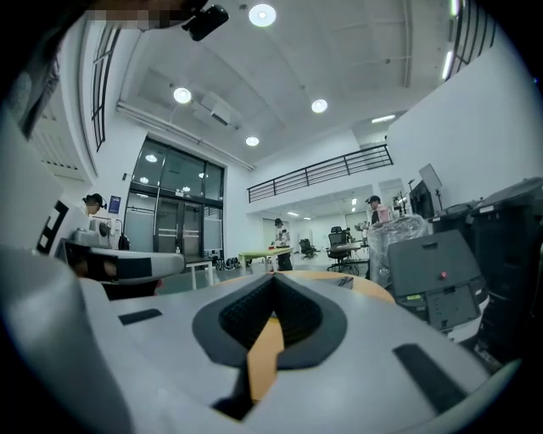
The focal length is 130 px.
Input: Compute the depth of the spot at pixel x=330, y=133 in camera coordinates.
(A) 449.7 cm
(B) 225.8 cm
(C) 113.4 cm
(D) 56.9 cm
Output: A
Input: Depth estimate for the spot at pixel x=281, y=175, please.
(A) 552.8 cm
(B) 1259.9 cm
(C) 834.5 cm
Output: A
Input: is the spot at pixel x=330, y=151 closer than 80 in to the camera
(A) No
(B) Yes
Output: A
